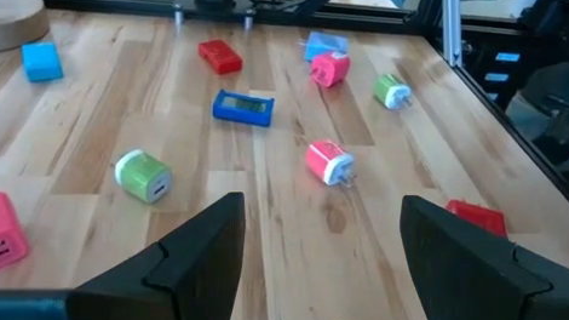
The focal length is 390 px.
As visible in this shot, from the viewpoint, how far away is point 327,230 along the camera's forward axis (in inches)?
12.94

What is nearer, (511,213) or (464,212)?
(464,212)

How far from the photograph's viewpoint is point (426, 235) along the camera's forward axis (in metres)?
0.090

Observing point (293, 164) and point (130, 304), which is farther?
point (293, 164)

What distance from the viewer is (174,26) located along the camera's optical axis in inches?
23.20

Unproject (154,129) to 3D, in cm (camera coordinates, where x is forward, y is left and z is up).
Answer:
(40.0, 13.3, 3.2)

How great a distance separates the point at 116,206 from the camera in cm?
32.0

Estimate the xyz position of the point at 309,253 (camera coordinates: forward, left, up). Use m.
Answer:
(0.309, -0.019, -0.073)

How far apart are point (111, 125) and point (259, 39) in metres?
0.280

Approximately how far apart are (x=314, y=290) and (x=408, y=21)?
0.541 meters

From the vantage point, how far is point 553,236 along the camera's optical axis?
0.354 meters

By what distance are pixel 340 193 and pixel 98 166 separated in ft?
0.720

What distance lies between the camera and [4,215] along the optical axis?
0.854ft

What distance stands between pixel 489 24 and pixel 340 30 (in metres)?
0.299

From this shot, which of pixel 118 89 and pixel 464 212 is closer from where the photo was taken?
pixel 464 212

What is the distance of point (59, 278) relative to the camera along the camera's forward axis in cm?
26.8

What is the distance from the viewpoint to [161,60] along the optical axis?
0.508 meters

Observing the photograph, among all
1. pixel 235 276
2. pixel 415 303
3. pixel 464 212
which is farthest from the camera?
pixel 464 212

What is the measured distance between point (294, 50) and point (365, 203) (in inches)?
12.03

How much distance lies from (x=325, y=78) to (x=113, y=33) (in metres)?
0.305

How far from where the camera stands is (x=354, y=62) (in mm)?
572

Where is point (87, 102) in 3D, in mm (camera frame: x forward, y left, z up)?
(420, 211, 62)

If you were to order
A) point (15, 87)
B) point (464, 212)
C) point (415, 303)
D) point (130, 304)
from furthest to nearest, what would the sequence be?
point (15, 87) → point (464, 212) → point (415, 303) → point (130, 304)
